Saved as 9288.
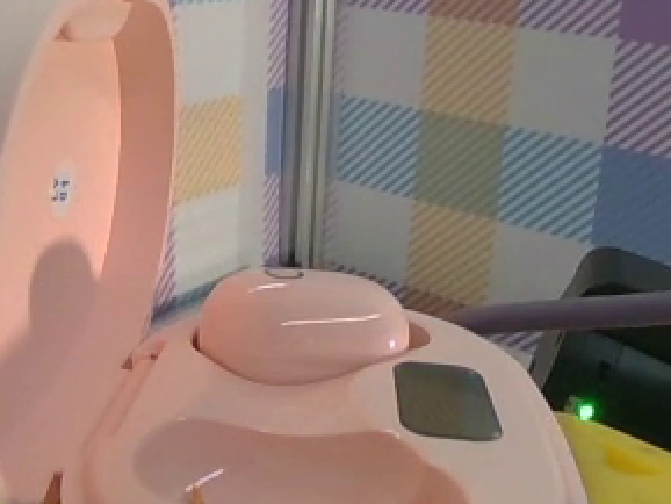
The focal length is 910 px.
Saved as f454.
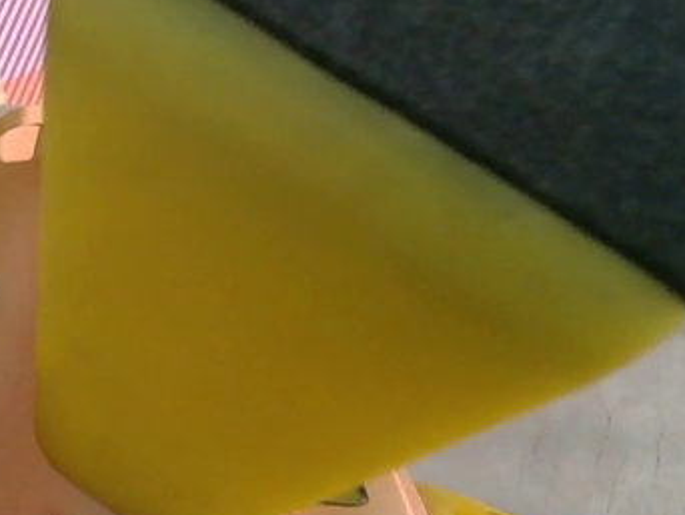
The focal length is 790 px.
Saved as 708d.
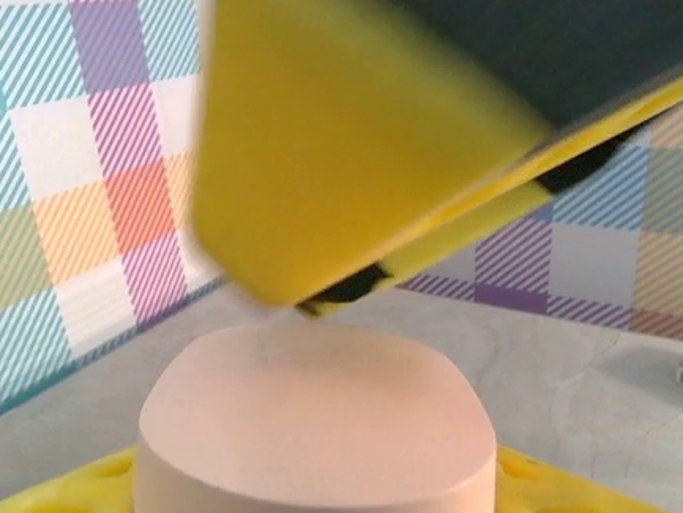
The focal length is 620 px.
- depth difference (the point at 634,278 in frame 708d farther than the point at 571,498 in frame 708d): 23.9 inches.
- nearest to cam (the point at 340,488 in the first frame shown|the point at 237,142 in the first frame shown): The point at 340,488 in the first frame shown.
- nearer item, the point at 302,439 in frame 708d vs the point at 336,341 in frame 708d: The point at 302,439 in frame 708d.
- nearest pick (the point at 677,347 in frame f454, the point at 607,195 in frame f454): The point at 607,195 in frame f454.
